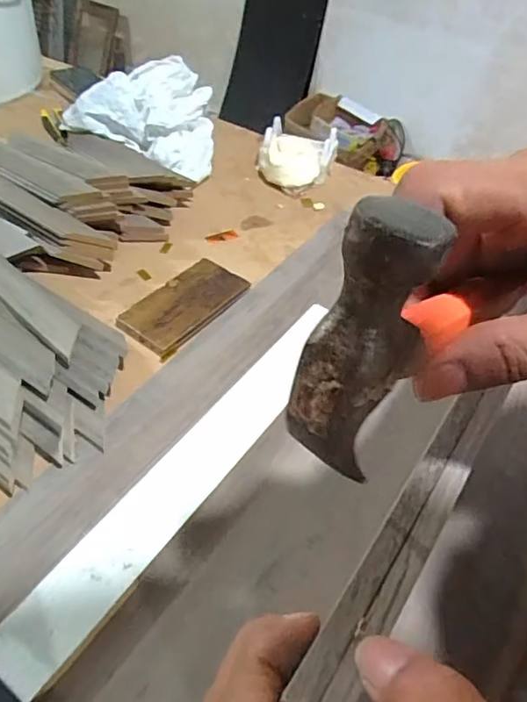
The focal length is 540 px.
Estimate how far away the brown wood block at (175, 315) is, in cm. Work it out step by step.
Edges: (137, 341), (225, 268)
Real span ≈ 13.3 cm
Apparent span = sqrt((225 - 137)^2 + (341 - 268)^2) = 114 px
Depth = focal length * real span / apparent span = 540 * 13.3 / 114 = 63.0 cm
